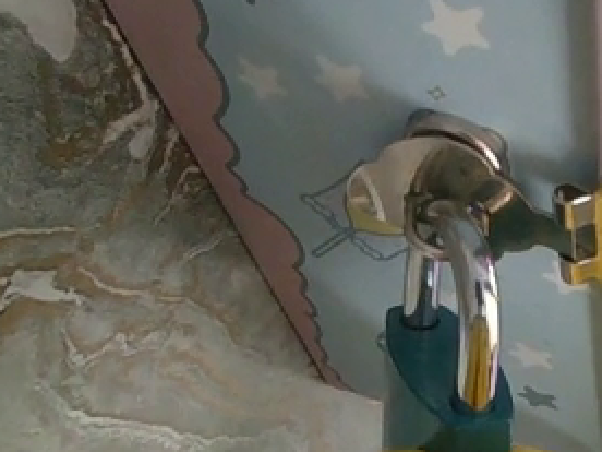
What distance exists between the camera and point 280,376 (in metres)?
0.157

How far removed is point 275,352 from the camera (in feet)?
0.507

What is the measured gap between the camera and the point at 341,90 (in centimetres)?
9.3

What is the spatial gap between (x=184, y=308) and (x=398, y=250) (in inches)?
1.38

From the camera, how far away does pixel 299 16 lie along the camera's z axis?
87mm

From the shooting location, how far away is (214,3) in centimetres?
9.3

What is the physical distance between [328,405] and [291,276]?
0.157 feet

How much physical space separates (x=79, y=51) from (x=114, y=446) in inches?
2.14

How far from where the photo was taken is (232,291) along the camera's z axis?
0.454 feet

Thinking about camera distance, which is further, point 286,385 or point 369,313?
point 286,385

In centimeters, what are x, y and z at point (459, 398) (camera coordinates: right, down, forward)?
(1.8, 1.9, 9.5)

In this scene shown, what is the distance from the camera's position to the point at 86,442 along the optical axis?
11.8 centimetres

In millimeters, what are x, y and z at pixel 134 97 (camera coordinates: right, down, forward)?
(-20, -16, 111)

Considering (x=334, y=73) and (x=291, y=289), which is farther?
(x=291, y=289)

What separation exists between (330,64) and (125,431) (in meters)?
0.063

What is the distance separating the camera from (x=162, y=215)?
0.121 m

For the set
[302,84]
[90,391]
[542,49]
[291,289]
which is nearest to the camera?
[542,49]

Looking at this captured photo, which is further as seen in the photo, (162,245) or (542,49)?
(162,245)

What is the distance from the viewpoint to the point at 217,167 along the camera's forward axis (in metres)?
0.122

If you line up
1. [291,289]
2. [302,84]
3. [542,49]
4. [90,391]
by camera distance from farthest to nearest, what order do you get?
[291,289] > [90,391] > [302,84] > [542,49]

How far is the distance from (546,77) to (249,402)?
93mm

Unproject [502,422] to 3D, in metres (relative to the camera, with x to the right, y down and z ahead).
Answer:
(0.022, 0.022, 0.093)
